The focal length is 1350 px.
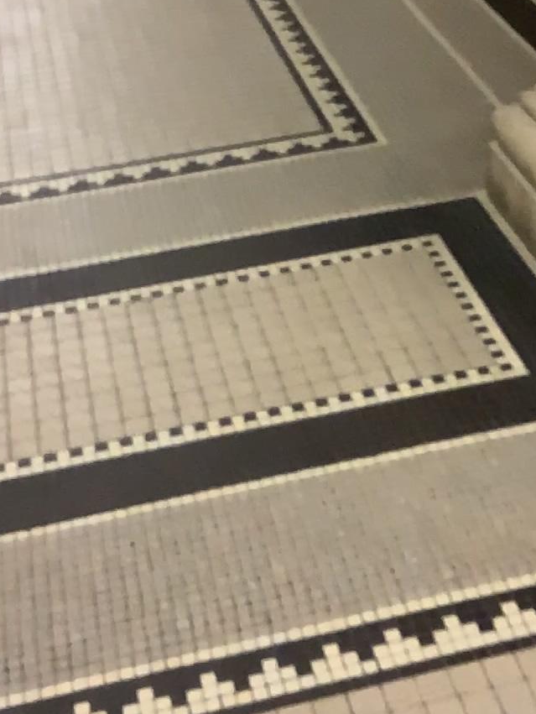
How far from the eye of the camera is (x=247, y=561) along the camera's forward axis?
6.26ft

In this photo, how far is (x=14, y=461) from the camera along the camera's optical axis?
213 centimetres

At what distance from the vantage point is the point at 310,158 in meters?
2.89

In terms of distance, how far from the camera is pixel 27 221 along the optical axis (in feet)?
9.08

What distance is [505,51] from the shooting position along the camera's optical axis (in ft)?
10.8

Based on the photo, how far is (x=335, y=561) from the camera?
1892 mm

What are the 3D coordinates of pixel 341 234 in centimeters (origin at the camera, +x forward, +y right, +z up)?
(261, 14, 24)

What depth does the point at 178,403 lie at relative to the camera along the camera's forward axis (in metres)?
2.21

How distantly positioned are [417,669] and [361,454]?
0.42 meters

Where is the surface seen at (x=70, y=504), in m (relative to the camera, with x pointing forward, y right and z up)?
(2.04, -0.29, -0.22)

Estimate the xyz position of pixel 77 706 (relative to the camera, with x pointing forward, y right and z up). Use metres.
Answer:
(1.72, -0.23, -0.43)

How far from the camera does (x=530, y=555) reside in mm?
1868

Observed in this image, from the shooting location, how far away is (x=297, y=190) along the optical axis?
2780 millimetres
